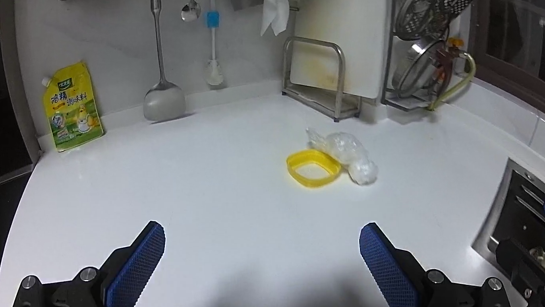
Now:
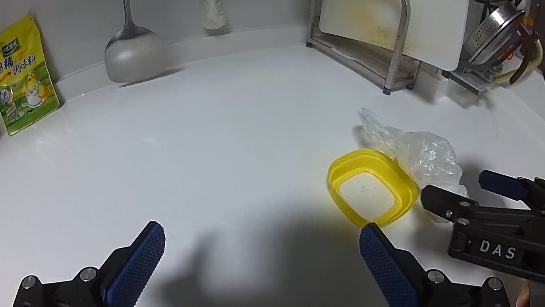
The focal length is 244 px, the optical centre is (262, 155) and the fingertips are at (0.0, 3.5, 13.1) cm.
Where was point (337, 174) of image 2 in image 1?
[294, 163]
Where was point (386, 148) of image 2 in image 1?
[321, 146]
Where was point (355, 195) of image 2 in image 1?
[305, 173]
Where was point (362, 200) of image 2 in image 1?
[309, 174]
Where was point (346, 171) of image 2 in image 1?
[300, 162]
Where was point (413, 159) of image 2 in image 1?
[332, 147]
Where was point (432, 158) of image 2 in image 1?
[342, 144]
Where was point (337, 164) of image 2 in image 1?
[292, 157]
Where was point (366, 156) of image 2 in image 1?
[311, 153]
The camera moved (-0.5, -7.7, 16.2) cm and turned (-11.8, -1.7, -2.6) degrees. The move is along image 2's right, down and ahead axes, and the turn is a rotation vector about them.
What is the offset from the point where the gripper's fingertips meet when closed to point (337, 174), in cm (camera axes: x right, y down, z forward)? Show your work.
In image 1: (294, 163)
Lens distortion: small
With the camera's turn undone = (294, 163) rotated by (11.8, 1.7, 2.6) degrees = (303, 114)
Disparity in y = 114 - 174 = -60 px
Pixels from centre = 114 - 155 = -41 px
Depth = (focal length * move down - pixels from centre * move ahead) / disparity = (244 * (-7.7) - (-41) * 16.2) / (-60) = (-1878.8 - (-664.2)) / (-60) = -1214.6 / (-60) = 20.2 cm
Right of the camera: about 6.5 cm
Down from the camera: about 1.7 cm
Offset = (right, down, depth) - fingertips = (6.5, 1.7, 20.2) - (0.0, 3.5, 13.1) = (6.5, -1.8, 7.1) cm
Is that point where the fingertips would close? no
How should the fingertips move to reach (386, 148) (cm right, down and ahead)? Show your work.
In image 1: (321, 146)
Lens distortion: too large to triangulate
Depth by eye: about 18.8 cm
Right of the camera: about 10.5 cm
Down from the camera: about -0.6 cm
Offset = (right, down, depth) - fingertips = (10.5, -0.6, 18.8) - (0.0, 3.5, 13.1) = (10.5, -4.1, 5.7) cm
Is that point where the fingertips would close? no
